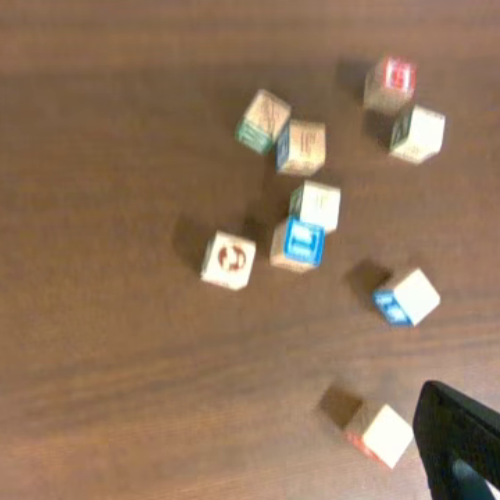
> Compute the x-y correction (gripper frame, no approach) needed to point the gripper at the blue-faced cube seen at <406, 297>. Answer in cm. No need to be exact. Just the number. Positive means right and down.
(16, 11)
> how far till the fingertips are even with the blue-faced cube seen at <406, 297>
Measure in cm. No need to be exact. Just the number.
22
